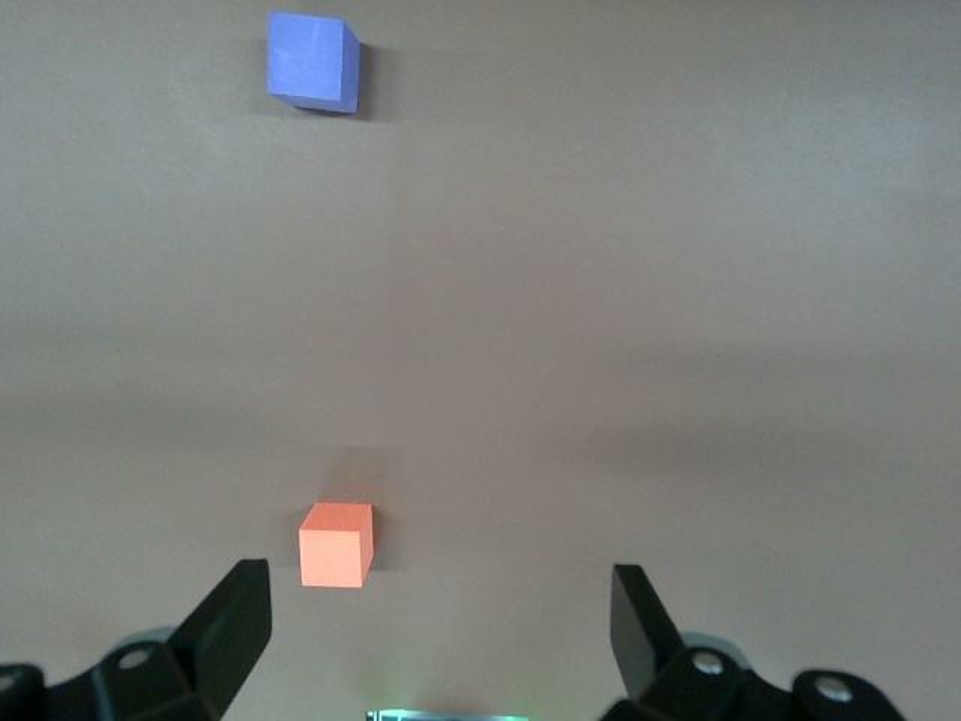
Is the claim 'the small light sky-blue matte cube at (311, 51) is not on the right side of the photo' correct? Answer in JSON.
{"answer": "yes"}
Would you agree or disagree that, from the camera's view, the block at (335, 529) is not on the gripper's left? Answer in JSON.
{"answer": "disagree"}
Suppose a check flags an error unless the block at (335, 529) sits left of the gripper from the camera's view. Would the check pass? Answer in JSON.
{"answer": "yes"}
